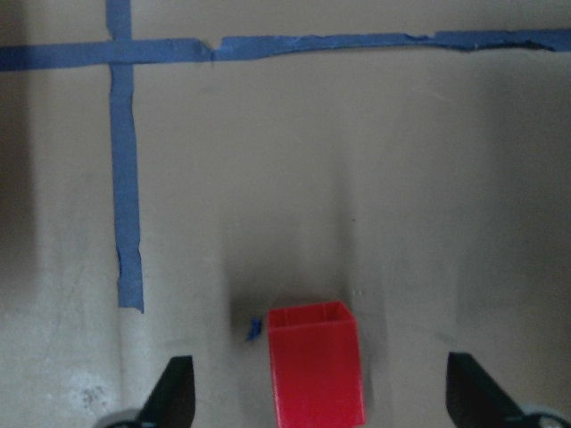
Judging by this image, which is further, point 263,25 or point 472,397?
point 263,25

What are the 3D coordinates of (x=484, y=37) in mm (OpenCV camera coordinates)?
(85, -77, 179)

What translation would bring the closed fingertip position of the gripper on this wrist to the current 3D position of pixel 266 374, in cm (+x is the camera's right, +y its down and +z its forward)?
(-2.1, 1.0, 1.5)

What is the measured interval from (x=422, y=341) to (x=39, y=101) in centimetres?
19.0

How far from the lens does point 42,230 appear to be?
17.1 centimetres

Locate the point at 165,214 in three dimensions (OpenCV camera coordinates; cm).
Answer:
(-5.1, 0.0, 17.3)

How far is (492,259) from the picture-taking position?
179 mm

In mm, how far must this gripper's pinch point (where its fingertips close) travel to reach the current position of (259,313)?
32

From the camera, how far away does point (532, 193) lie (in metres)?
0.180

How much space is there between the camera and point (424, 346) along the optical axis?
0.583 feet

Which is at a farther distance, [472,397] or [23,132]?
[23,132]

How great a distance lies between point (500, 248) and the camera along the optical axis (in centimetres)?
17.9

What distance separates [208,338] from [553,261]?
0.501ft

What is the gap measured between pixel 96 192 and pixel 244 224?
62 millimetres

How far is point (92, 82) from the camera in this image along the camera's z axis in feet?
0.565

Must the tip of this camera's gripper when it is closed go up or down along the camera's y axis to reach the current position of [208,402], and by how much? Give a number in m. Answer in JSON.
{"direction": "down", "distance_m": 0.022}

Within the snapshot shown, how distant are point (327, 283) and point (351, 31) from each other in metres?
0.108

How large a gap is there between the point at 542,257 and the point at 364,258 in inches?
3.08

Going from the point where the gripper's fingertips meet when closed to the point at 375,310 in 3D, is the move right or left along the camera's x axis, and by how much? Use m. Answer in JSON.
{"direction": "right", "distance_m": 0.026}

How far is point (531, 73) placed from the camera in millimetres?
180

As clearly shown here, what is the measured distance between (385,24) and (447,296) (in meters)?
0.120

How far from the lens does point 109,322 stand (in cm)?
17.2

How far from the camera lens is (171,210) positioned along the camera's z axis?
0.173m

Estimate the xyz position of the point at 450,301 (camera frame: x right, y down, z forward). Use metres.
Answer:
(0.070, 0.038, 0.178)

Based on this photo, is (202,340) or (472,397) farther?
(202,340)
